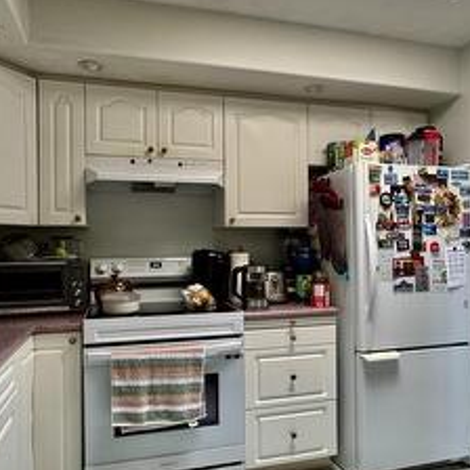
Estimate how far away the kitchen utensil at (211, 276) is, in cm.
247.7
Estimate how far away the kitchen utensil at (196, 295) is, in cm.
222.1
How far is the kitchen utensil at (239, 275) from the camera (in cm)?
234.0
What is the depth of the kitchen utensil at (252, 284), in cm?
234.8
